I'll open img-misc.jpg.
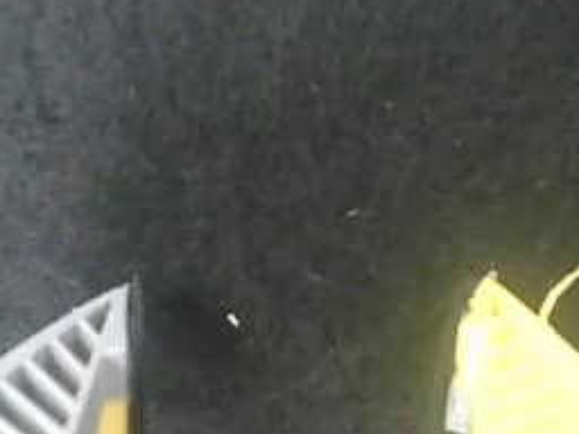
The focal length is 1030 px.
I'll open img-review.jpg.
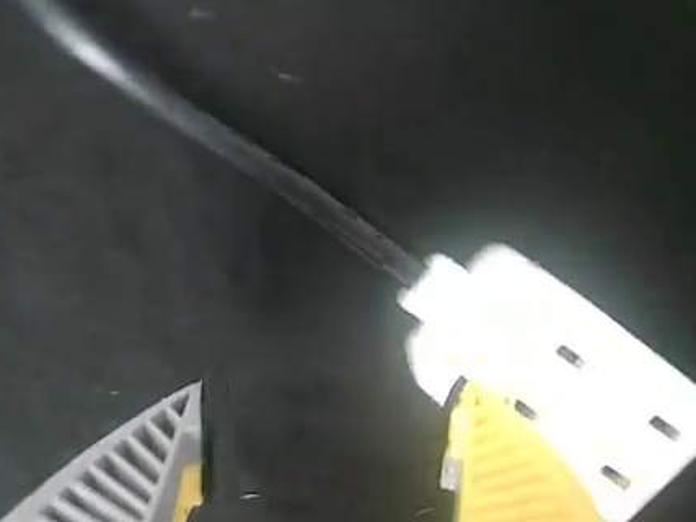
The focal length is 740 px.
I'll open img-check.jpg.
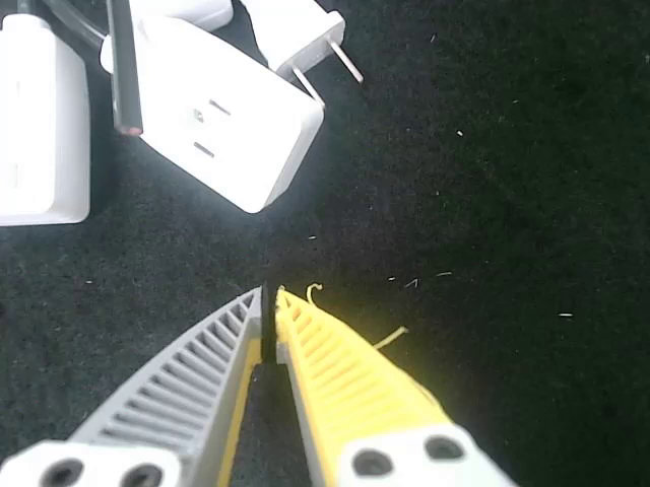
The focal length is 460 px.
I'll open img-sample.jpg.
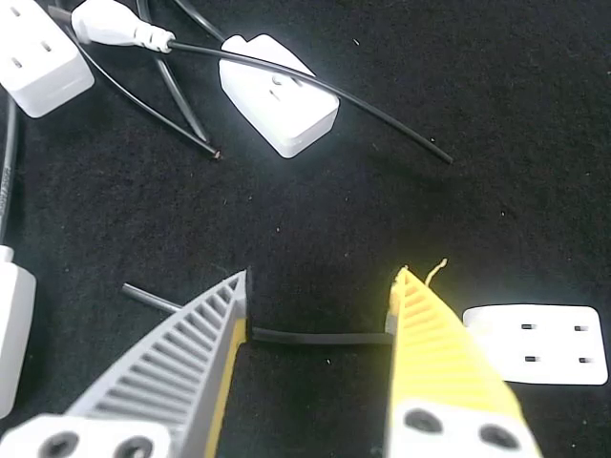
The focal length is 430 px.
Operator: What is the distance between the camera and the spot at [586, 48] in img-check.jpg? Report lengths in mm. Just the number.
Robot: 130
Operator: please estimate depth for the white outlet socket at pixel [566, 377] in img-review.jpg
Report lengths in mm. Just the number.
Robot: 133
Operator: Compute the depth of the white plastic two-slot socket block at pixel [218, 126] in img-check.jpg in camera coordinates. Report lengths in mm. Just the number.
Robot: 114
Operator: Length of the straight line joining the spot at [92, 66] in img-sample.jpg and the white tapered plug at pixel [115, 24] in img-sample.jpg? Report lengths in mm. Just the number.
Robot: 21
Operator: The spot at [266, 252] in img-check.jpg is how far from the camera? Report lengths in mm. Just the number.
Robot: 128
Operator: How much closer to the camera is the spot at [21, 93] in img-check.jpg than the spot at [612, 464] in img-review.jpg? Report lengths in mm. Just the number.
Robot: 20
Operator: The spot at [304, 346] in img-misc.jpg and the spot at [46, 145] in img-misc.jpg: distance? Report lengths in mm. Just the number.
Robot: 39
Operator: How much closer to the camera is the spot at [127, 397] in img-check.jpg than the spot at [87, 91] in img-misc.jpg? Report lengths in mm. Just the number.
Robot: 31
